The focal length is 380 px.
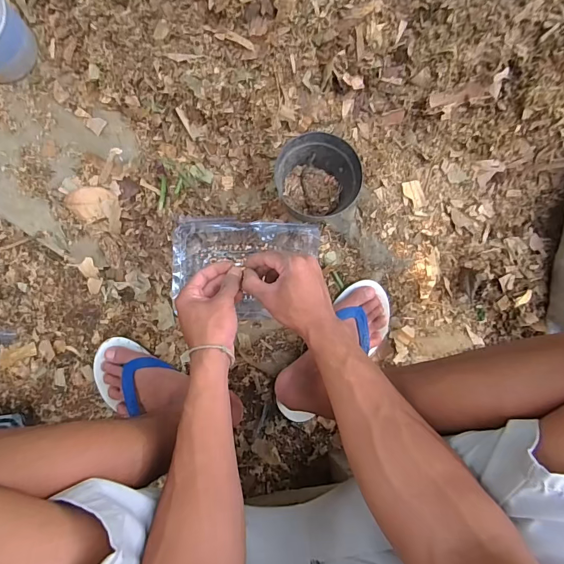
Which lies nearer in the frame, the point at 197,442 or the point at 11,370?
the point at 197,442

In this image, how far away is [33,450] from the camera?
30.2 cm

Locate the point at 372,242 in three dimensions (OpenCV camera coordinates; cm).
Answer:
(14.9, -6.7, 65.1)

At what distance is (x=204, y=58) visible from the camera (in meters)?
0.59

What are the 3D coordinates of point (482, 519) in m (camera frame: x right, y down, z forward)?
(0.152, 0.181, 0.300)

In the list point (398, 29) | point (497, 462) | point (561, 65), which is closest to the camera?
point (497, 462)

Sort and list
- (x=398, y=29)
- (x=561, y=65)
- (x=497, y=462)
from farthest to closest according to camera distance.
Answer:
(x=398, y=29), (x=561, y=65), (x=497, y=462)

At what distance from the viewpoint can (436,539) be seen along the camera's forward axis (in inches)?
11.96

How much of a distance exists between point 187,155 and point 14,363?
46.0cm

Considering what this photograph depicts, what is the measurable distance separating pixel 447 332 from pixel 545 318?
0.487 ft

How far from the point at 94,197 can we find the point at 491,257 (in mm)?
665

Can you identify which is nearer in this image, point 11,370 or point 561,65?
point 561,65

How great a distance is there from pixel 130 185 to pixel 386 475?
55.7 cm

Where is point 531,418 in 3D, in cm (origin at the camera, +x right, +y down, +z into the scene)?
(21.2, 11.7, 33.7)

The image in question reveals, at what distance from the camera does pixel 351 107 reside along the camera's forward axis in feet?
2.16

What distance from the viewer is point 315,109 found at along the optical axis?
0.64 metres

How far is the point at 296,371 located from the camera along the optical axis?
0.59 metres

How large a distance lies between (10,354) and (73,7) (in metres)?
0.60

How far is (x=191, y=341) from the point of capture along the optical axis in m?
0.45

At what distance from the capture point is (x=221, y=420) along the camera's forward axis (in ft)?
1.30

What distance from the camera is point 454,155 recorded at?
25.60 inches

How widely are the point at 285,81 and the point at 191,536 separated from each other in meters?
0.61
